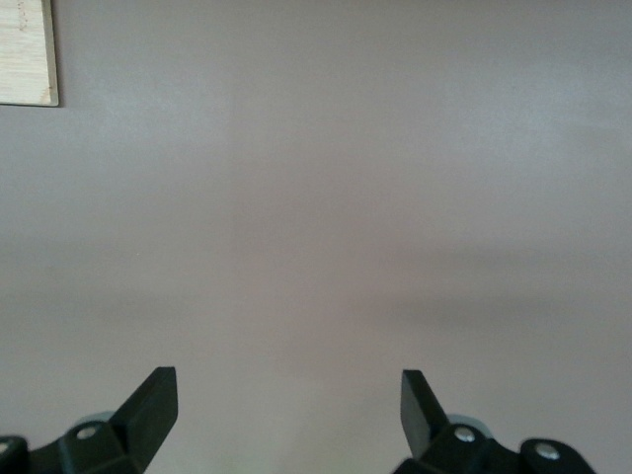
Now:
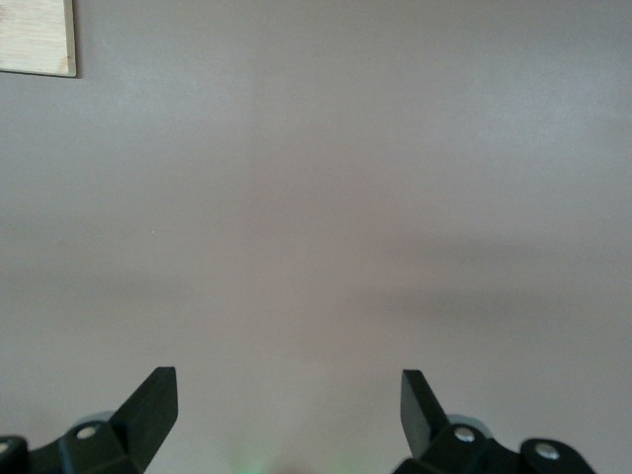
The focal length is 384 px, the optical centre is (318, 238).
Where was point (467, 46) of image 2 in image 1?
[438, 63]
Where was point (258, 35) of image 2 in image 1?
[234, 59]
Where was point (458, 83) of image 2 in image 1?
[432, 98]
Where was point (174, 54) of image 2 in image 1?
[153, 81]
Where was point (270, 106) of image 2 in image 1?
[248, 127]
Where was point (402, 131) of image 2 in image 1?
[379, 147]
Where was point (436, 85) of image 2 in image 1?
[411, 101]
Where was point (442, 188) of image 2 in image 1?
[422, 200]
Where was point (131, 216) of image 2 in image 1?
[117, 240]
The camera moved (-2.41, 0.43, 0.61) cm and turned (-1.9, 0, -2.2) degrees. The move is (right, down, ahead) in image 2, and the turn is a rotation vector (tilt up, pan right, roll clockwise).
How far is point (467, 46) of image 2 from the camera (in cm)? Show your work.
Match in image 1: (438, 63)
Lens distortion: small
With the camera's turn undone = (438, 63) rotated by (1.9, 0, 2.2) degrees = (447, 52)
Shift in x = 447 - 467 = -20 px
Pixels from centre = 447 - 318 = 129 px
Depth = (focal length · move right - pixels from centre · move ahead) / shift = (384 · (-2.41) - 129 · 0.61) / (-20) = (-925.44 - 78.69) / (-20) = -1004.13 / (-20) = 50.2 cm
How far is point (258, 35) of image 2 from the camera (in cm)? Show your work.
Match in image 1: (234, 59)
Lens distortion: small
With the camera's turn undone = (234, 59) rotated by (1.9, 0, 2.2) degrees = (240, 40)
Shift in x = 240 - 258 = -18 px
Pixels from centre = 240 - 318 = -78 px
Depth = (focal length · move right - pixels from centre · move ahead) / shift = (384 · (-2.41) - (-78) · 0.61) / (-18) = (-925.44 - (-47.58)) / (-18) = -877.86 / (-18) = 48.8 cm
